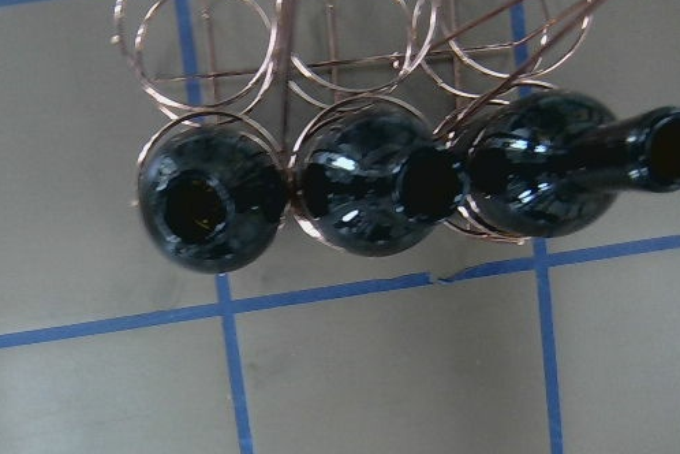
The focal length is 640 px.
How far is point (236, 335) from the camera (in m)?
0.478
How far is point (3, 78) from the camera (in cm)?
45.1
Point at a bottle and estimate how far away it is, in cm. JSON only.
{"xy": [550, 157], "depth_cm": 28.3}
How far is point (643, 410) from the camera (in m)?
0.493
